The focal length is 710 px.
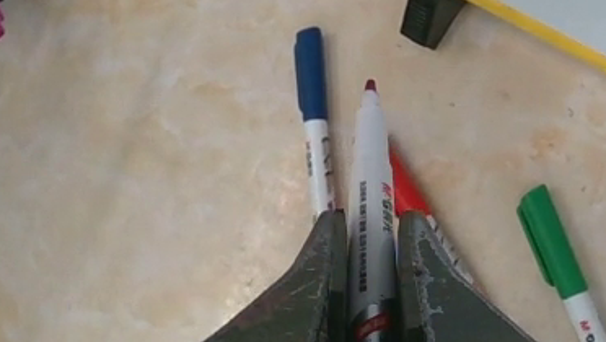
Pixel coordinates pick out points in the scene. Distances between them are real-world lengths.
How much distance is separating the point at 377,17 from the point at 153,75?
115 millimetres

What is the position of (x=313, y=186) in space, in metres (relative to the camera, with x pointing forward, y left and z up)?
(0.296, -0.005, -0.006)

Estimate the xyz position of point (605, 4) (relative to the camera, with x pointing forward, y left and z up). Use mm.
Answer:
(228, -104, 57)

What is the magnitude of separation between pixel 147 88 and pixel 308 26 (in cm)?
8.7

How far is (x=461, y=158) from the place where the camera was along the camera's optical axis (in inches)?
11.07

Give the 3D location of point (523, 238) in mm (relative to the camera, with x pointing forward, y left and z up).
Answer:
(266, -86, -26)

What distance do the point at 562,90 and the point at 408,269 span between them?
0.631 feet

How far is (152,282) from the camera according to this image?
1.091 ft

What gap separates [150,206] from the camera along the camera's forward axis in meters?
0.339

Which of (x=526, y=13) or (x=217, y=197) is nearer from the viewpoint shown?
(x=526, y=13)

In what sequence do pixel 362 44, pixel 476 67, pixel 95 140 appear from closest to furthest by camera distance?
pixel 476 67, pixel 362 44, pixel 95 140

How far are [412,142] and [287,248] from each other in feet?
0.231

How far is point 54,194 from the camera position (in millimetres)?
364

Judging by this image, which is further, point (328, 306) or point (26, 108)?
point (26, 108)

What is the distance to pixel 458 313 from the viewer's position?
0.287 feet

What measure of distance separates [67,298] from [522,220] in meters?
0.215

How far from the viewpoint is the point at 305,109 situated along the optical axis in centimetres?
30.3

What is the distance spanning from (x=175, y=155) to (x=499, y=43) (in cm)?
15.7

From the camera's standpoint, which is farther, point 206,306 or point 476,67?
point 206,306

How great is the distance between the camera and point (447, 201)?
0.921 feet

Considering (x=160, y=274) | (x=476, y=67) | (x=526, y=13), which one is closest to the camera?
(x=526, y=13)

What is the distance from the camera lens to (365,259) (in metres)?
0.109

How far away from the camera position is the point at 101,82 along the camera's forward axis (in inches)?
14.32
